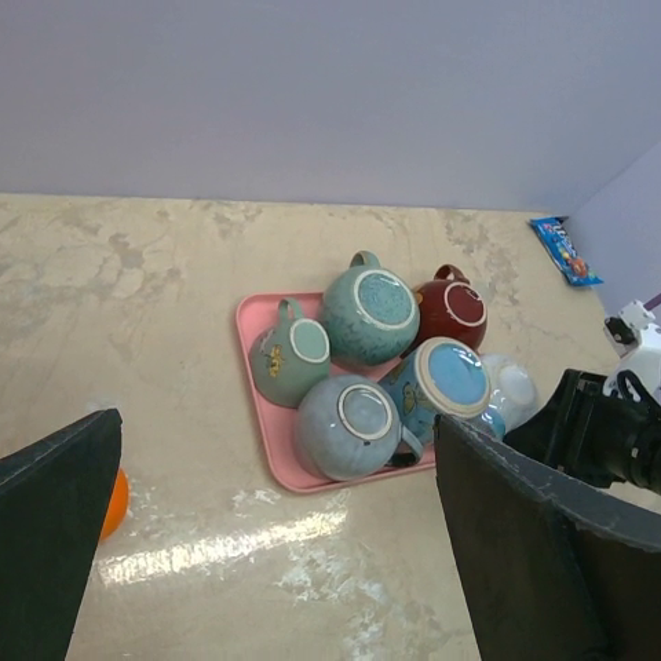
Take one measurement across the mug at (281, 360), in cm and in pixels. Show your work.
True size ≈ 8.9 cm
Endpoints: (256, 386), (318, 324)
Size in the image = √((318 − 256)² + (386 − 324)²) = 88 px
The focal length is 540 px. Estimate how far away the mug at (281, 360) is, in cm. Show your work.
Depth = focal length × true size ÷ size in the image = 540 × 8.9 ÷ 88 = 54.6 cm
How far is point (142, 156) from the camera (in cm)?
56.8
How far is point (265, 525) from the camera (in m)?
0.490
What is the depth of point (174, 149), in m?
0.572
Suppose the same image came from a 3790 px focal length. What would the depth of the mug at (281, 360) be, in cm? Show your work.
Depth = focal length × true size ÷ size in the image = 3790 × 8.9 ÷ 88 = 383.3 cm
